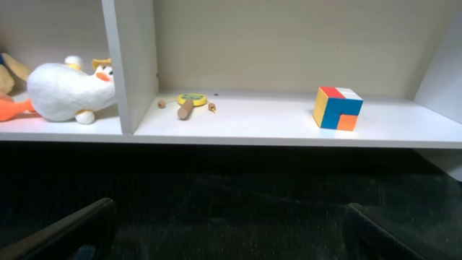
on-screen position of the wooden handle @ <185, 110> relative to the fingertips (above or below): above
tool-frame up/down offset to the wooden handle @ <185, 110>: down: 2.7in
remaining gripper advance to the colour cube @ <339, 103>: 8.9in
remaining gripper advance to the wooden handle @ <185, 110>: 10.2in
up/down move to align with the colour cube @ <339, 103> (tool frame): down: 1.7in
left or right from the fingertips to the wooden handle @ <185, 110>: left
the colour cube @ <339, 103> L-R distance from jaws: right: 5.6in
